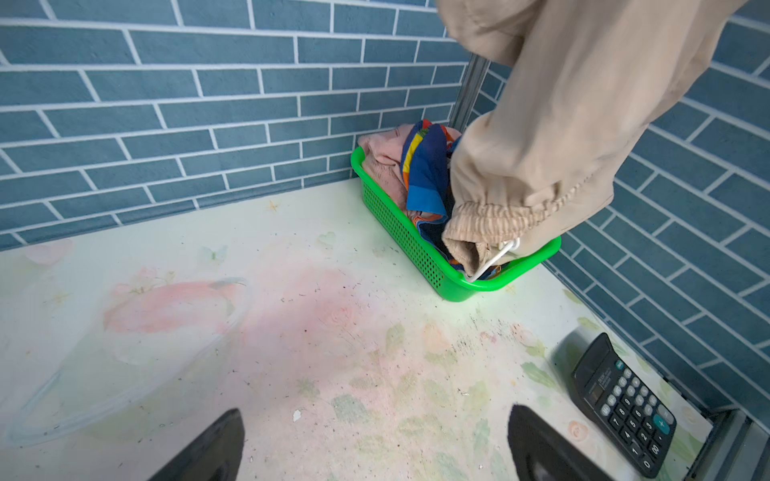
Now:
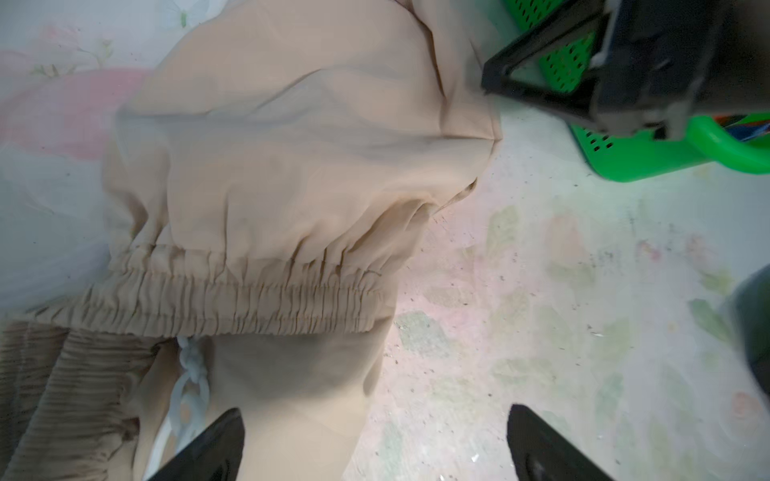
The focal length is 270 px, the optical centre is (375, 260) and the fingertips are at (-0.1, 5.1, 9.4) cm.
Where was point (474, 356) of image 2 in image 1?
[385, 419]
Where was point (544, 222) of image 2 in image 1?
[420, 330]
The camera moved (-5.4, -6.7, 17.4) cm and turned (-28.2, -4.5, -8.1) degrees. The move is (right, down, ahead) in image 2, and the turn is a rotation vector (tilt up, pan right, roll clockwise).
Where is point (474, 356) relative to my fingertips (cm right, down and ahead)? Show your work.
Same point in image 1: (385, 419)
Lens distortion: small, but non-square pixels can throw off triangulation
Depth ~ 22.3 cm
Right of the camera ~ 8.2 cm
Down from the camera ~ 7.4 cm
From the fingertips = (right, down, depth) - fingertips = (8.2, 7.4, 22.3) - (-0.1, 5.1, 9.4) = (8.3, 2.3, 12.9) cm
If I closed now, would that point be between the fingertips? no
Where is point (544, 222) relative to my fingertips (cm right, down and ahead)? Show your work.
Same point in image 1: (420, 330)
Lens distortion: small
With the camera's turn undone = (420, 330) rotated by (28.2, 4.5, 8.1) degrees = (441, 202)
Disparity in x = 441 - 544 = -103 px
Pixels from centre = 441 - 375 = 66 px
Depth = (focal length * move right - pixels from centre * move ahead) / disparity = (270 * (-5.4) - 66 * 17.4) / (-103) = (-1458 - 1148.4) / (-103) = -2606.4 / (-103) = 25.3 cm
Right of the camera ~ 15.9 cm
Down from the camera ~ -3.4 cm
From the fingertips = (right, down, depth) - fingertips = (15.9, -3.4, 25.3) - (-0.1, 5.1, 9.4) = (16.0, -8.5, 15.9) cm
If I closed now, would that point be between the fingertips? no
